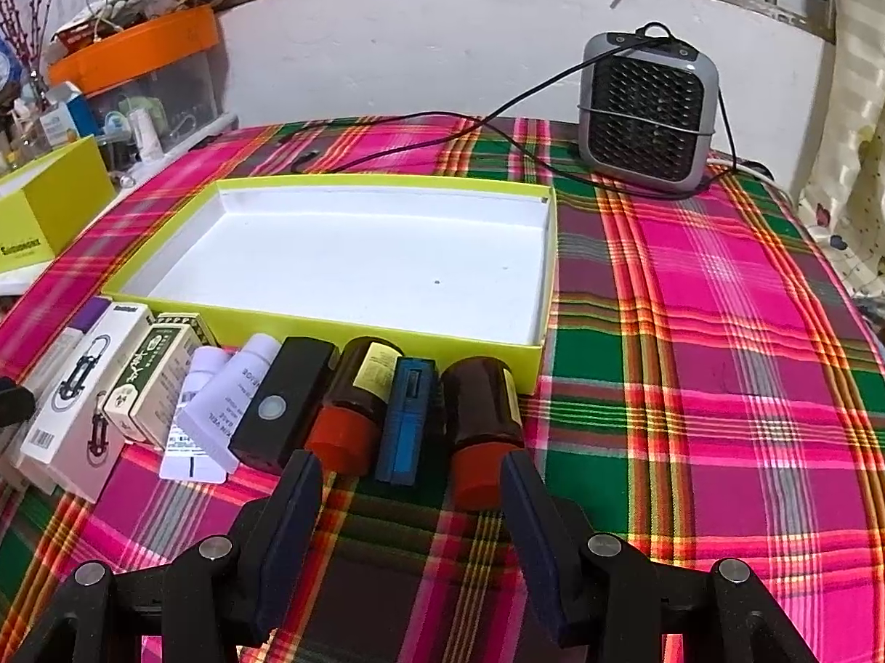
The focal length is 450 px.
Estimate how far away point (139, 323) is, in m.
0.212
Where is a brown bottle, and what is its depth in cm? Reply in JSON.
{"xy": [482, 409], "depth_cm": 17.1}
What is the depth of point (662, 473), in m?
0.169
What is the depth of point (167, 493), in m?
0.183
